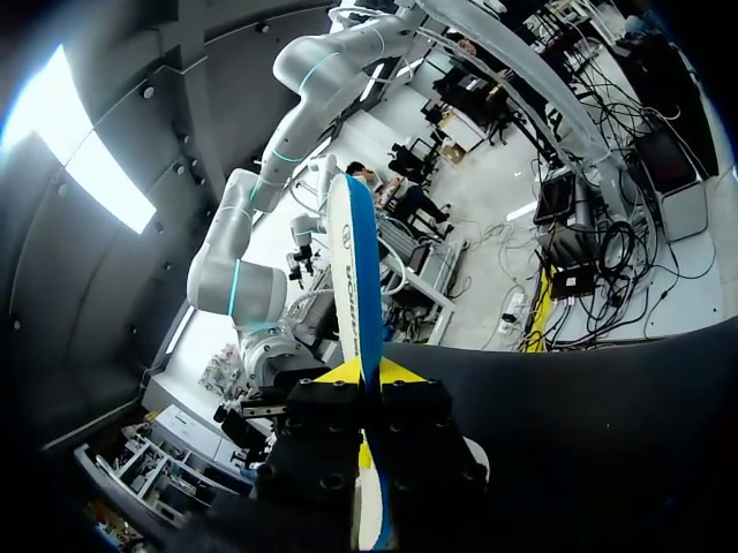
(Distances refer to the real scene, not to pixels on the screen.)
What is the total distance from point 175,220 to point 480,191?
424.6 cm

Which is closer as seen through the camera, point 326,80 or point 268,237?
point 326,80

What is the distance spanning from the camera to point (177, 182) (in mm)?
2425

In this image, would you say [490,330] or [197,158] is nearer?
[490,330]

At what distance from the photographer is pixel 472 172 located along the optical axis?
2.873 meters

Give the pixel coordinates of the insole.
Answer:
(356,278)

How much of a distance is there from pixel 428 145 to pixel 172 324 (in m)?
6.495

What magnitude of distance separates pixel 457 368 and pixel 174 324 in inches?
199.45

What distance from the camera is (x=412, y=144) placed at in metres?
4.910

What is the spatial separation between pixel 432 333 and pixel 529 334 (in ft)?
2.479

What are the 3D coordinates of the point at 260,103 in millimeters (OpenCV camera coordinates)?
(-1715, -2593, 2807)

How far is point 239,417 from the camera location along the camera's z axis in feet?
8.434

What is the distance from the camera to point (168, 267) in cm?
320.9

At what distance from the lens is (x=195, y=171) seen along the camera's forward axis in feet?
8.704

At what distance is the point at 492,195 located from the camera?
2037mm

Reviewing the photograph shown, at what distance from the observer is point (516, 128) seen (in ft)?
7.533

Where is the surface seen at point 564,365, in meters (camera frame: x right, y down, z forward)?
(0.134, 0.066, 0.121)

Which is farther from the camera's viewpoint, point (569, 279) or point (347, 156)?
point (347, 156)
